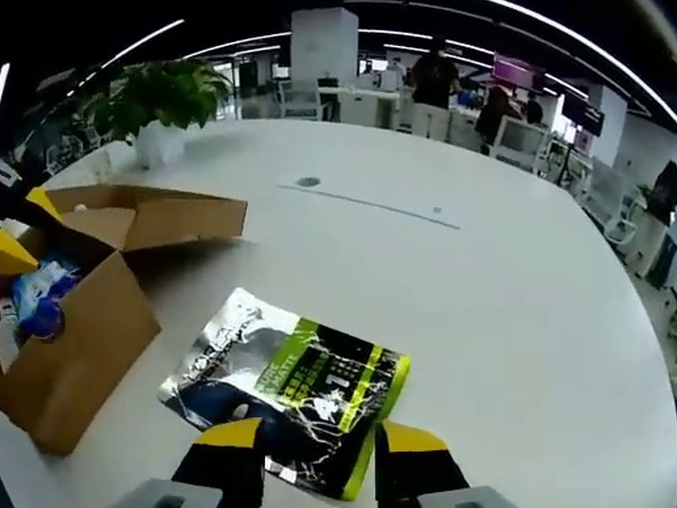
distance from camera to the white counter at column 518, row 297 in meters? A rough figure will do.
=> 0.27
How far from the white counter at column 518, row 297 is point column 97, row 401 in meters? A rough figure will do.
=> 0.42
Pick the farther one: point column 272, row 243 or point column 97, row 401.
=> point column 272, row 243
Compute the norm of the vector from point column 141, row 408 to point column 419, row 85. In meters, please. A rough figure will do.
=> 2.85
